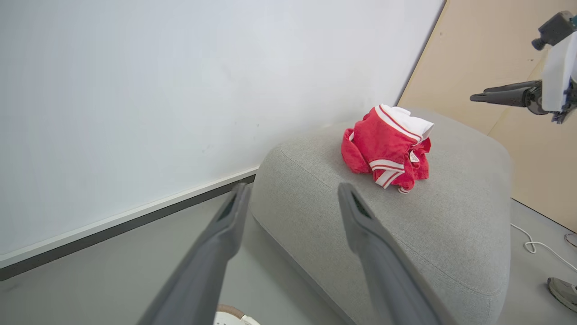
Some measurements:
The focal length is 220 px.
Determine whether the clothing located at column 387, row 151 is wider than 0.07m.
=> yes
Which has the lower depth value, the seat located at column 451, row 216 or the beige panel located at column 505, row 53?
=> the seat
